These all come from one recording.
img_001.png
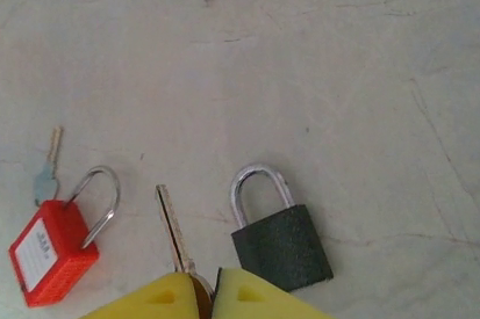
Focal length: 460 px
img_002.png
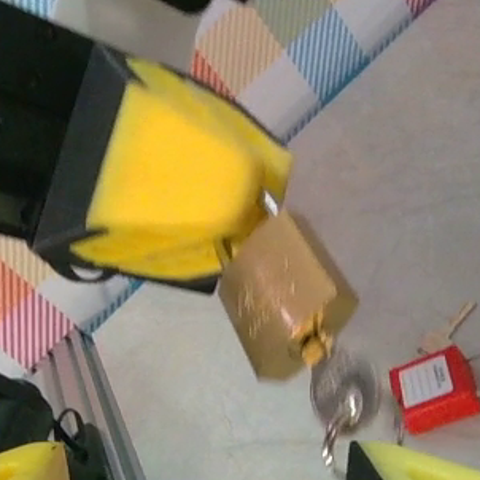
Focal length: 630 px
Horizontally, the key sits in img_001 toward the left.
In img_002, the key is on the right.
